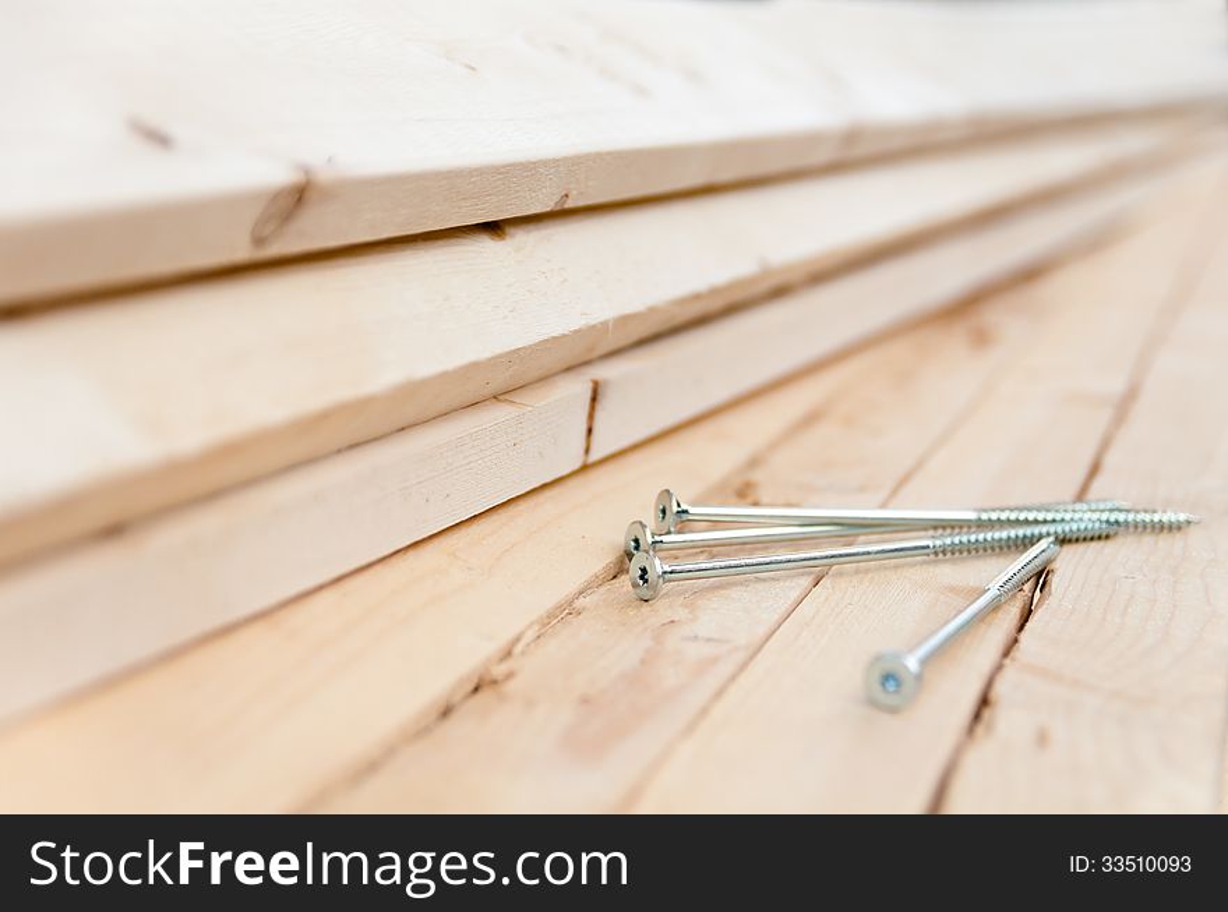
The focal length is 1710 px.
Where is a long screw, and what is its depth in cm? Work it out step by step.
Pixel: (911, 518)
Opposite edges: (656, 513), (1196, 518)
Apparent size = √((1196 - 656)² + (518 - 513)²) = 540 px
Actual size ≈ 12.7 cm
Distance from the camera = focal length × actual size / apparent size = 1710 × 12.7 / 540 = 40.2 cm
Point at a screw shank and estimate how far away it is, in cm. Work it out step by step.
Pixel: (797, 561)
Opposite edges: (663, 575), (931, 547)
Apparent size = √((931 - 663)² + (575 - 547)²) = 269 px
Actual size ≈ 5.9 cm
Distance from the camera = focal length × actual size / apparent size = 1710 × 5.9 / 269 = 37.5 cm
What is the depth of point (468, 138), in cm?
37.0
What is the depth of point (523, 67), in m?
0.40
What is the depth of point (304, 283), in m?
0.34
